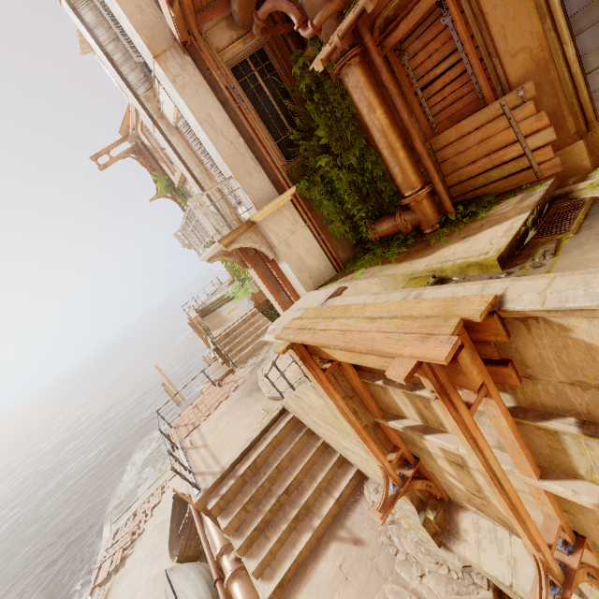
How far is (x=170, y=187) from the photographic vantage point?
21.4 metres

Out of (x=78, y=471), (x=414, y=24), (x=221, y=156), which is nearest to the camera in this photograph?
(x=414, y=24)

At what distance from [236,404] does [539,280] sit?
1002 centimetres

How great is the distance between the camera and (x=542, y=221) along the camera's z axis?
454 centimetres

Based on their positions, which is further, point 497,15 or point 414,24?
point 414,24

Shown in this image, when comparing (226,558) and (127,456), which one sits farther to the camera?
(127,456)

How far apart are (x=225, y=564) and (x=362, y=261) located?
8.64m

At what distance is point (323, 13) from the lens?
493cm

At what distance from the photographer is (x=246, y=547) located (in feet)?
21.0

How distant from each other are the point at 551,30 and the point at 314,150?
439 centimetres

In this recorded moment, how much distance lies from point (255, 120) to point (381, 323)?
6938 mm

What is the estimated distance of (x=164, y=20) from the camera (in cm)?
641

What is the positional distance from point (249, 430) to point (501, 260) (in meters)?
7.43

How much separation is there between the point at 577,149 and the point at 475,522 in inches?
233

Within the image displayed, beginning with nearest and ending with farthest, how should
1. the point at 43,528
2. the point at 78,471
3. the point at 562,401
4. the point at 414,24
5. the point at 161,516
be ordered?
the point at 562,401 → the point at 414,24 → the point at 161,516 → the point at 43,528 → the point at 78,471

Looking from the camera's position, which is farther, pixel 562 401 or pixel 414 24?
pixel 414 24

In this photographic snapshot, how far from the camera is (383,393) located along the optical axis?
373cm

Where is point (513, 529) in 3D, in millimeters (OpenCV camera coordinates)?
(2566, 2757, 3594)

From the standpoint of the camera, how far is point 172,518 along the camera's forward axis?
13.9m

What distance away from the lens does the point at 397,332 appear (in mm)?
2193

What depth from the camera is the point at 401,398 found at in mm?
3484

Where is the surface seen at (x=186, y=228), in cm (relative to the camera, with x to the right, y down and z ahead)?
(-340, -213, 902)

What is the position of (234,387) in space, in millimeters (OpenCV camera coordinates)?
(-2525, 3397, 11625)
